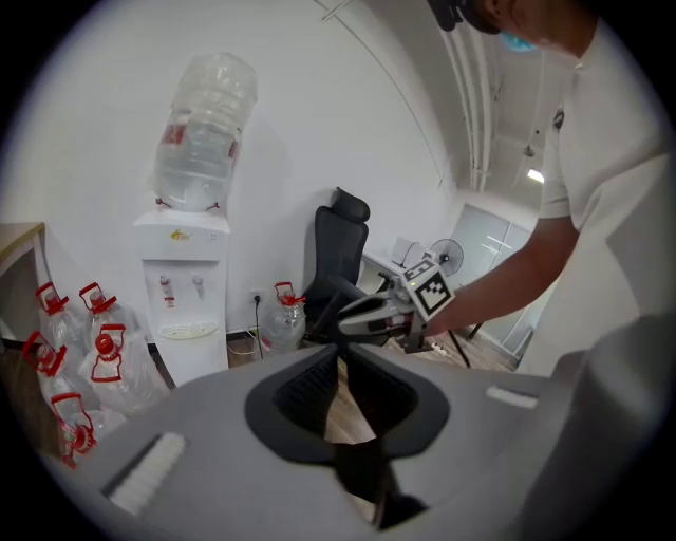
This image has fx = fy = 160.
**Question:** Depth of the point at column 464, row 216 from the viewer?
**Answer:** Approximately 2831 mm.

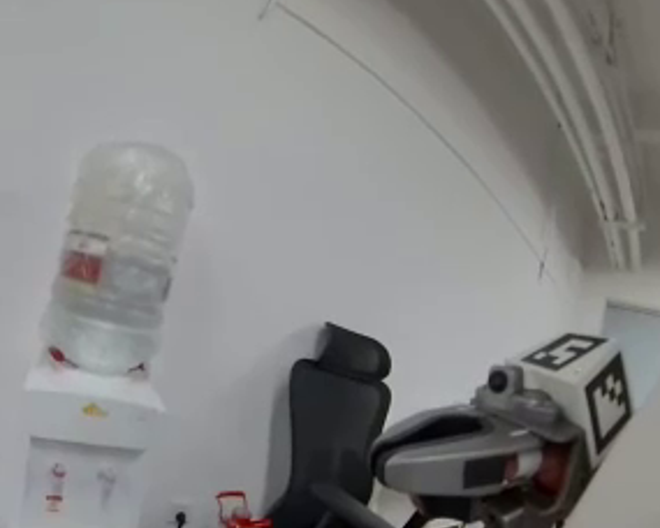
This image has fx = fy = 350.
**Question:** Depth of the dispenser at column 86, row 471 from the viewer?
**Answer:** Approximately 493 mm.

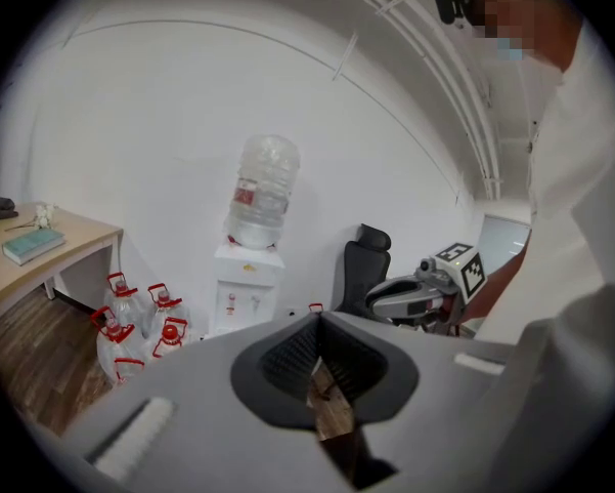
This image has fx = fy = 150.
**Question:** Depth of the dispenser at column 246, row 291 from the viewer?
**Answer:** Approximately 636 mm.

